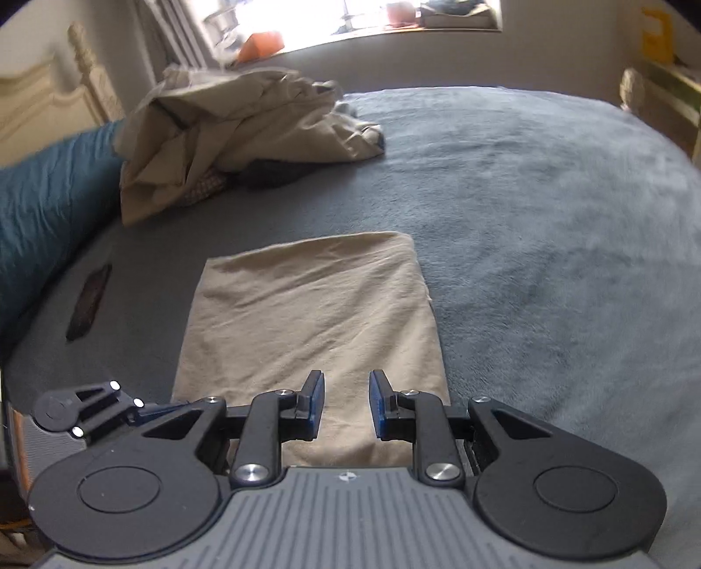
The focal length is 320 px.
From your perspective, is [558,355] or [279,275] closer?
[558,355]

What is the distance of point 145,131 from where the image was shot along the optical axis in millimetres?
465

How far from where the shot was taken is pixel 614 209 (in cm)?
32.7

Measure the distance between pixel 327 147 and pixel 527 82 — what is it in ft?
3.897

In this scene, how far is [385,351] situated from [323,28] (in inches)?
87.58

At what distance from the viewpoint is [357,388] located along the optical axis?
0.239 meters

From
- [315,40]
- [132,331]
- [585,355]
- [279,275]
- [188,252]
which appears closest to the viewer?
[585,355]

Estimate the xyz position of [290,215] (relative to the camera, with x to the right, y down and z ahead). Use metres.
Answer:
(-0.084, -0.126, 0.450)

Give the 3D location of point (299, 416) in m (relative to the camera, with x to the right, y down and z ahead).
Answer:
(-0.015, 0.034, 0.094)

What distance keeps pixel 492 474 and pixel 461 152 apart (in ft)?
1.707

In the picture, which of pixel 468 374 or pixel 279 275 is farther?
pixel 279 275

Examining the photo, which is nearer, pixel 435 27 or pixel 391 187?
pixel 391 187

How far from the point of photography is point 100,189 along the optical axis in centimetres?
58.3

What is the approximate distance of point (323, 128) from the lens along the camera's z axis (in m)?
0.479

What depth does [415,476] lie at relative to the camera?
57 millimetres

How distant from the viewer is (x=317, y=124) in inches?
18.95

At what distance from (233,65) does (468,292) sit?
5.977ft

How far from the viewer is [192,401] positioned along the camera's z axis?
0.249 m

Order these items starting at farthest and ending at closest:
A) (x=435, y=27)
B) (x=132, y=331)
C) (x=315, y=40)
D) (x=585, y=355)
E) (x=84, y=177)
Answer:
(x=315, y=40), (x=435, y=27), (x=84, y=177), (x=132, y=331), (x=585, y=355)

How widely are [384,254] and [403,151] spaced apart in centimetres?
28.1

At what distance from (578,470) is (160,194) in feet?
2.157

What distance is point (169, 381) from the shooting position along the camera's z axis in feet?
1.026

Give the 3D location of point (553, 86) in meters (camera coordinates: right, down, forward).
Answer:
(0.875, -0.937, 0.984)
